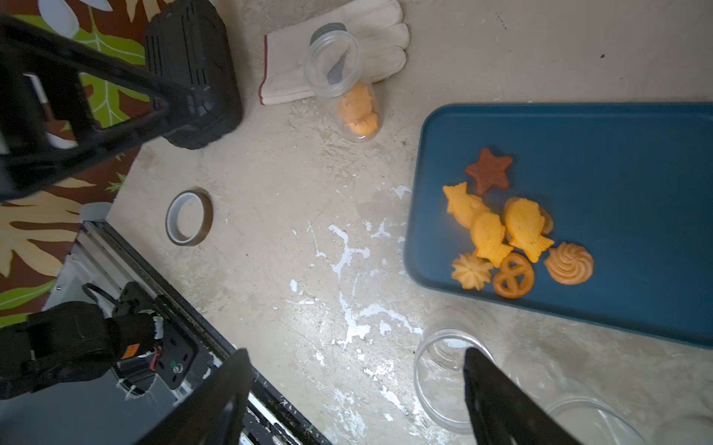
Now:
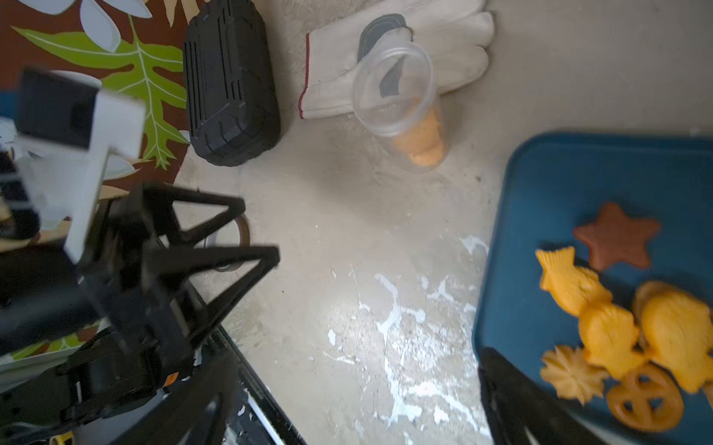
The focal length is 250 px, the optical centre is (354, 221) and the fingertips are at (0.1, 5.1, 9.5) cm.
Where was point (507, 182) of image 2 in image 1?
[422, 141]
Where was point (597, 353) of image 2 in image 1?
[482, 248]
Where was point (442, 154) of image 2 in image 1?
[376, 125]
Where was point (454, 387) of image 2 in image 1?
[394, 302]
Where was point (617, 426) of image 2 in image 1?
[500, 298]
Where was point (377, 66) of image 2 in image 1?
[321, 49]
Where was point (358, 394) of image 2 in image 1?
[318, 328]
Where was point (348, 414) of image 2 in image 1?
[309, 348]
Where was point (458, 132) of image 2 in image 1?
[388, 111]
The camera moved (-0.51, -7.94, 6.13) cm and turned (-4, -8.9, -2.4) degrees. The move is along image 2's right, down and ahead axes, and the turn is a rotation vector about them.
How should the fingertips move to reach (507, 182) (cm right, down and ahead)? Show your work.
Same point in image 1: (422, 141)
Lens distortion: small, but non-square pixels can throw off triangulation
Estimated depth ≈ 24.6 cm
Right of the camera ≈ 15.0 cm
Down from the camera ≈ -3.6 cm
Offset = (right, down, depth) - fingertips = (15.0, -3.6, 24.6) - (0.1, 5.1, 9.5) = (14.9, -8.7, 15.1) cm
Between the fingers? no
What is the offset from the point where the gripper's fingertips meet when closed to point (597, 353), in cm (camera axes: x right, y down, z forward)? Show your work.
Same point in image 1: (482, 248)
Lens distortion: small
Without the rotation = (482, 248) rotated by (4, 8.9, 2.4) degrees = (534, 239)
Disparity in y = 239 - 353 = -114 px
Pixels from centre = 239 - 221 = 18 px
Depth = (focal length × move down - pixels from centre × move ahead) / disparity = (250 × (-7.94) - 18 × 6.13) / (-114) = (-1985 - 110.34) / (-114) = -2095.34 / (-114) = 18.4 cm
Right of the camera ≈ 17.9 cm
Down from the camera ≈ 9.1 cm
Offset = (right, down, depth) - fingertips = (17.9, 9.1, 18.4) - (0.1, 5.1, 9.5) = (17.8, 4.0, 8.9) cm
Between the fingers? no
